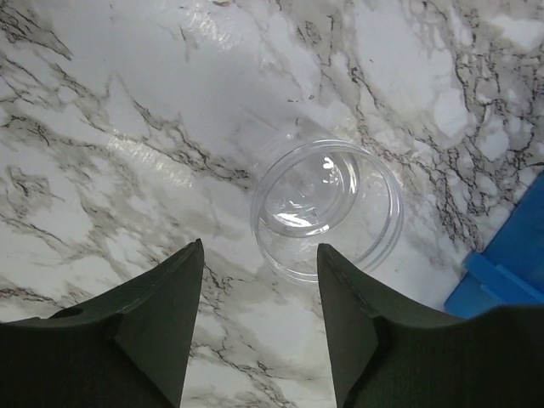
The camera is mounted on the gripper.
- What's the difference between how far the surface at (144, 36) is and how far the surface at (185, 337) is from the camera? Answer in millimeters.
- 70 millimeters.
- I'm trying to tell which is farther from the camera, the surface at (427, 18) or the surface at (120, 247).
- The surface at (120, 247).
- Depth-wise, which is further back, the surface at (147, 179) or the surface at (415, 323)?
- The surface at (147, 179).
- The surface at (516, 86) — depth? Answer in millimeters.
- 225 millimeters.
